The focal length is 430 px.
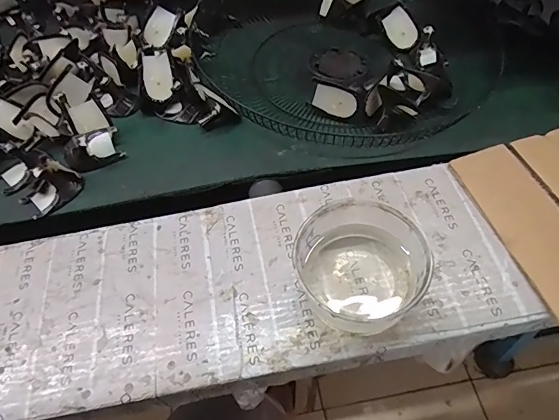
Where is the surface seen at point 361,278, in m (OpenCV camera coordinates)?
(0.078, 0.066, 0.412)

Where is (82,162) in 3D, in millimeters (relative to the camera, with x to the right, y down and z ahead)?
(-253, -60, 551)

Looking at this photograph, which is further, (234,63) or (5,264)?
(234,63)

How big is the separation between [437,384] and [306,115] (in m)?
0.874

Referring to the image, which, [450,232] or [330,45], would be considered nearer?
[450,232]

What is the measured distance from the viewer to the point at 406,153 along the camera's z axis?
0.560m

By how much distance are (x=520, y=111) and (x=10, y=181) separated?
2.348 ft

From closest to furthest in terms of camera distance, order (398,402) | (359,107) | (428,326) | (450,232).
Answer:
(428,326) → (450,232) → (359,107) → (398,402)

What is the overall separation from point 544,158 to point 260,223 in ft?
1.071

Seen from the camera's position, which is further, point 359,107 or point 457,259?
point 359,107

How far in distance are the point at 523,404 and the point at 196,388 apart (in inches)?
40.38

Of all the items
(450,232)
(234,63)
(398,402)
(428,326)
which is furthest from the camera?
(398,402)

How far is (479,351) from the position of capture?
114.3cm

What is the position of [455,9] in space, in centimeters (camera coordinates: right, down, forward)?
(27.3, -31.0, 66.4)

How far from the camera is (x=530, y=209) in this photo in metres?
0.446

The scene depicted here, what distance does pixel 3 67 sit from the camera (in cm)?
66.7

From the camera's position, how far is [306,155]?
21.88 inches

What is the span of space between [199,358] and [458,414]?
0.943 m

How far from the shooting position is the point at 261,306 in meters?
0.417

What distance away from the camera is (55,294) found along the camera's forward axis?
44.2 centimetres

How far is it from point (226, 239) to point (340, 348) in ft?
0.537

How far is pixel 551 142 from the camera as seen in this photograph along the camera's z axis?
493mm

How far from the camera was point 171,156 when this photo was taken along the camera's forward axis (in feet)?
1.866
